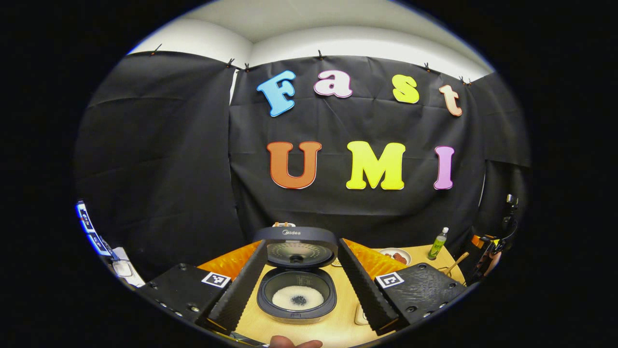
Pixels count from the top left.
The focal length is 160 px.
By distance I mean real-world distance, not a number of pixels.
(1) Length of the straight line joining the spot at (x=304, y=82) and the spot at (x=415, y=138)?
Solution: 0.77 meters
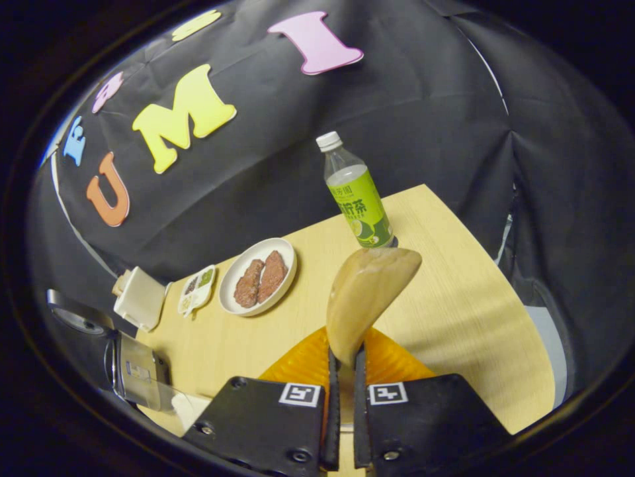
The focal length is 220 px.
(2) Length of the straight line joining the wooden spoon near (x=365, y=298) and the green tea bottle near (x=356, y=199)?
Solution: 0.20 meters
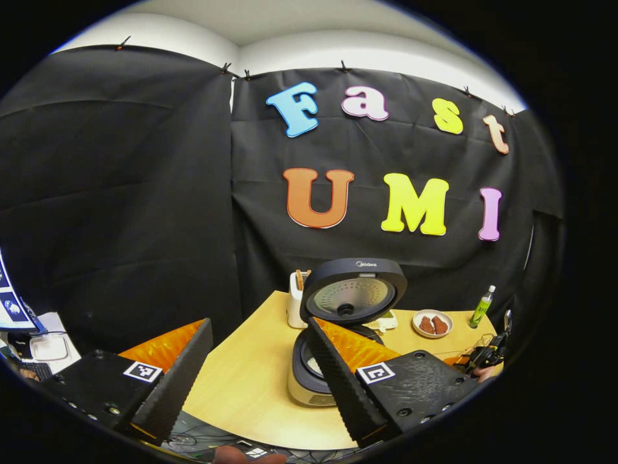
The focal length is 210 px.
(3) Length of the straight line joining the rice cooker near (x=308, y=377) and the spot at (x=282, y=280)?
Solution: 0.73 meters
